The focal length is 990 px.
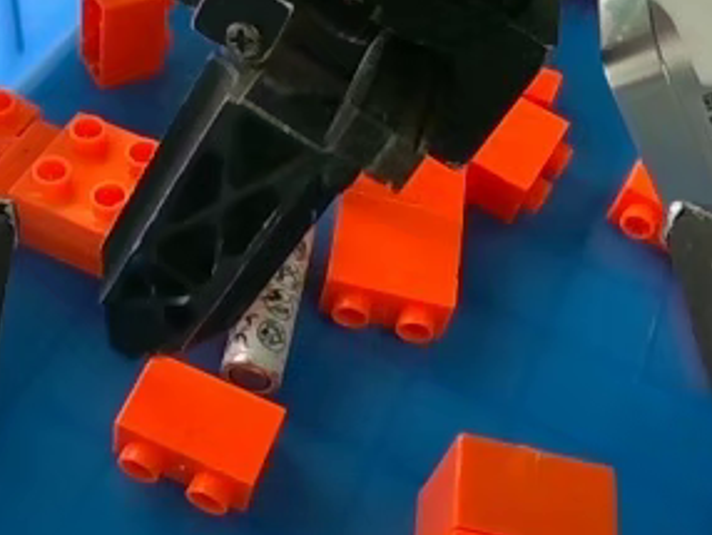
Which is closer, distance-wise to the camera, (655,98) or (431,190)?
(655,98)

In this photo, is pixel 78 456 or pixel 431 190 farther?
pixel 431 190

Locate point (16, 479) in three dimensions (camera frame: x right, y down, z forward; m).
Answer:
(-0.065, 0.041, 0.183)

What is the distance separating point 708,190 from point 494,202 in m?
0.078

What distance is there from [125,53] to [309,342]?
87mm

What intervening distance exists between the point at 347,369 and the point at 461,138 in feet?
0.217

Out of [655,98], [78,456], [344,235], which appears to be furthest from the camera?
[344,235]

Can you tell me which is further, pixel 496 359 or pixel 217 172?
pixel 496 359

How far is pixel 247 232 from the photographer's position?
17.1 centimetres

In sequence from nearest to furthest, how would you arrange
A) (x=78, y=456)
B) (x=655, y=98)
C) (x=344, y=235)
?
(x=655, y=98) < (x=78, y=456) < (x=344, y=235)

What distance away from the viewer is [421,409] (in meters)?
0.210

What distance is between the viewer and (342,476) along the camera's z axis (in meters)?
0.198

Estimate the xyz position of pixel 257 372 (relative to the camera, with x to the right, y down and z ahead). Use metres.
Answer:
(-0.020, 0.021, 0.195)

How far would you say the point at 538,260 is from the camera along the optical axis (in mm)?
239

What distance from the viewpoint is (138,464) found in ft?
0.608

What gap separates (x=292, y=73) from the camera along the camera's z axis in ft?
0.493

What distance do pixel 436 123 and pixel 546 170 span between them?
0.090m

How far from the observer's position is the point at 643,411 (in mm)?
221

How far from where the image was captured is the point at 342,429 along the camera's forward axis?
0.203m

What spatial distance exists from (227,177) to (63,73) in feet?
0.328

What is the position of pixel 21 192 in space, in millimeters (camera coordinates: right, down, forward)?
(-71, -16, 199)

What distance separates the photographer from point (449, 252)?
217mm

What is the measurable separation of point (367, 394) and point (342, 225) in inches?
1.46
